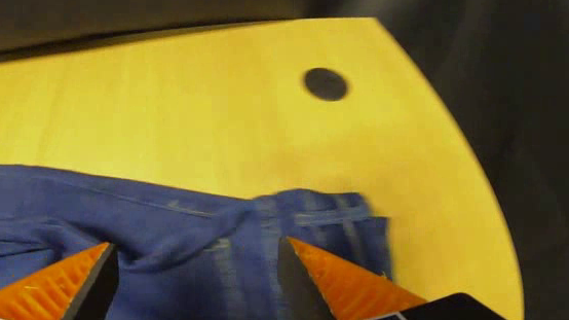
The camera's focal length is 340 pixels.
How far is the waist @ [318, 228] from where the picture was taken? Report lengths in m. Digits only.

0.239

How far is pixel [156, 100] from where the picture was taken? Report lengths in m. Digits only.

0.316

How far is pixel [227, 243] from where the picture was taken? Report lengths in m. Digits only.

0.234

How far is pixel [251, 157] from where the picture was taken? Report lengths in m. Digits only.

0.296

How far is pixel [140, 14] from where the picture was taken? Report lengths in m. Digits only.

0.342

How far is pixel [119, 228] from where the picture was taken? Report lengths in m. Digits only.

0.228

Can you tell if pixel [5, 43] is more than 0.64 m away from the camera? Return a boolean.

false

